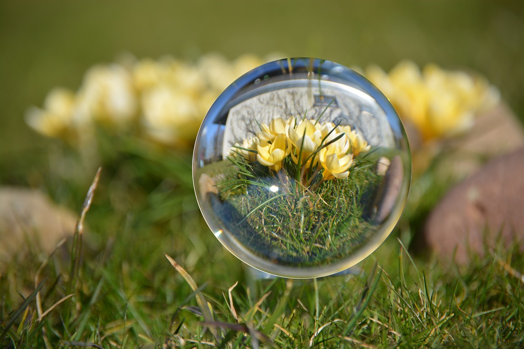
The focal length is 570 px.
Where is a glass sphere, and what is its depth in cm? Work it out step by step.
Position in the image: (301, 168)
Edges: (295, 276), (309, 58)
Size in the image = √((309 − 295)² + (276 − 58)²) = 218 px
Real size ≈ 7.8 cm
Depth = focal length × real size / size in the image = 570 × 7.8 / 218 = 20.4 cm
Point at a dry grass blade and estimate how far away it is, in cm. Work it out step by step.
Position in the image: (80, 233)
Edges: (67, 293), (100, 167)
Size in the image = √((100 − 67)² + (293 − 167)²) = 130 px
Real size ≈ 5.0 cm
Depth = focal length × real size / size in the image = 570 × 5.0 / 130 = 21.9 cm
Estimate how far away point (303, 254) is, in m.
0.206
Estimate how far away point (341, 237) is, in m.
0.205
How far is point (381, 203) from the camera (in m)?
0.206
